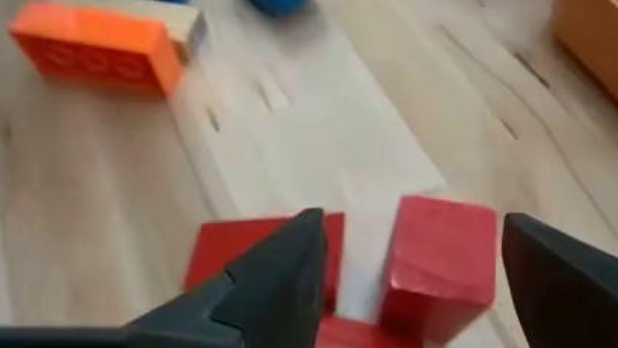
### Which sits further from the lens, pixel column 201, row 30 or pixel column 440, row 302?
pixel column 201, row 30

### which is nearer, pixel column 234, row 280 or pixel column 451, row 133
pixel column 234, row 280

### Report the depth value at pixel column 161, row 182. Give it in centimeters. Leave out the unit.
22.1

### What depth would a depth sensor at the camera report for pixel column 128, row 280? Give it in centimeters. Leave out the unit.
20.0

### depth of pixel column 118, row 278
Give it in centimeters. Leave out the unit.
20.1

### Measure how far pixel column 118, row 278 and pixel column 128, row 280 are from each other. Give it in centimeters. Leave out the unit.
0.4

